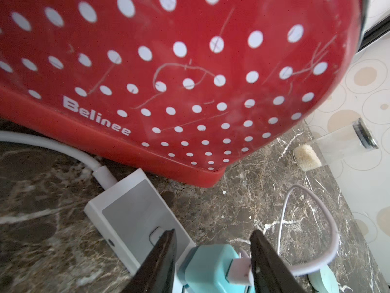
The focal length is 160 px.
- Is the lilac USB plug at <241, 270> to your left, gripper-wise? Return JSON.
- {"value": false}
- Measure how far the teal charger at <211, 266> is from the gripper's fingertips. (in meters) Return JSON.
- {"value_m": 0.028}
